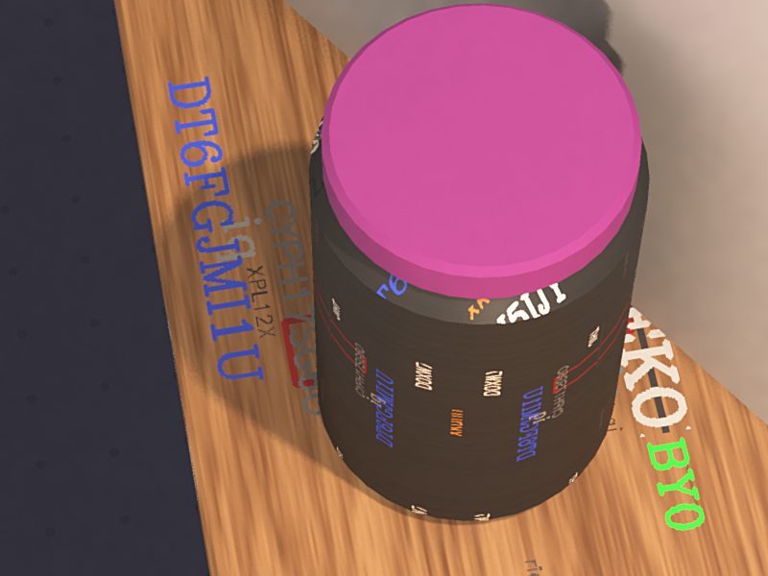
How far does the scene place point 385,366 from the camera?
2.483 feet

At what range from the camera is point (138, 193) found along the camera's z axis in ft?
5.64

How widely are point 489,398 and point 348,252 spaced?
0.199 ft

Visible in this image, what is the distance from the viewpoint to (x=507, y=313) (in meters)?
0.72

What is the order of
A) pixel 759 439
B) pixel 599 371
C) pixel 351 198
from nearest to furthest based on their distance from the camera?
pixel 351 198
pixel 599 371
pixel 759 439

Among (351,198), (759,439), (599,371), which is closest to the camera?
(351,198)

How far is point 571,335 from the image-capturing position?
2.433 ft

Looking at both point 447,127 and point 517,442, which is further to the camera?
point 517,442

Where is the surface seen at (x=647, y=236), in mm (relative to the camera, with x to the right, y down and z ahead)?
(75, -15, 828)

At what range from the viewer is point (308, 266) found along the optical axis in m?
0.87

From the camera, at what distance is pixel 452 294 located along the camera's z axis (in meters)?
0.72

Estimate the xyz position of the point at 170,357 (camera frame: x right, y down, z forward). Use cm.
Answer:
(-12.3, 4.0, 166.7)

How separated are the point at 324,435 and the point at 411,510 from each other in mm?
37

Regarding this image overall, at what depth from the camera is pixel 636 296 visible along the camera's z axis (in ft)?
2.82

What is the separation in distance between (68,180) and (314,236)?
38.92 inches

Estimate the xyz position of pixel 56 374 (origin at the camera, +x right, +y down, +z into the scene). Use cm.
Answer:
(-18.7, 5.0, 166.2)

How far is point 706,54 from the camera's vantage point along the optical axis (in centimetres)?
73.3

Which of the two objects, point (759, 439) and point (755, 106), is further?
point (759, 439)

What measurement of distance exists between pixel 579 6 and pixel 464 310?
0.10 metres

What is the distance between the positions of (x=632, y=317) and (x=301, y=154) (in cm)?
11.4

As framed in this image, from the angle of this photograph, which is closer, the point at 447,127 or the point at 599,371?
the point at 447,127

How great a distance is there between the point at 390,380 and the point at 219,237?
0.13 meters

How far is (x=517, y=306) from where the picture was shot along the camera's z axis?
28.36 inches
